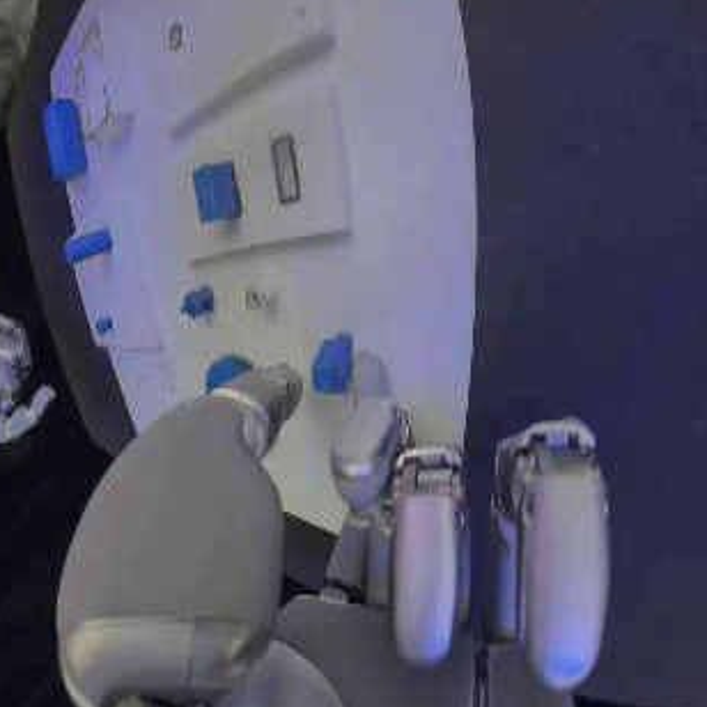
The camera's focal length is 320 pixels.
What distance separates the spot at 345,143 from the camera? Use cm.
12.5 centimetres

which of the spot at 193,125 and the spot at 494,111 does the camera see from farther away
the spot at 193,125

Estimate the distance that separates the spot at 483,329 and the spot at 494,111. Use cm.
6.9 centimetres

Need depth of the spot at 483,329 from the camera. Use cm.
13.0 centimetres

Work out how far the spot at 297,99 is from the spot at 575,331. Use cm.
13.8 centimetres

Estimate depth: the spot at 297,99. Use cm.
12.3 centimetres

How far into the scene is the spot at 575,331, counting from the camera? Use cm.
11.3 centimetres

